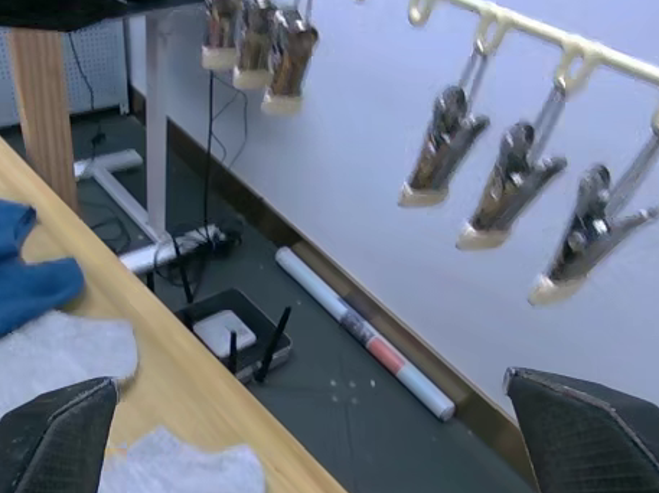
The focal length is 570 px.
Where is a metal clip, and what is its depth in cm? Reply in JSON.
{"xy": [516, 180], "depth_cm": 25.3}
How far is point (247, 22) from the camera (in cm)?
30.9
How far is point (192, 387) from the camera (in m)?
0.460
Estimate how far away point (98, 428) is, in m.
0.095
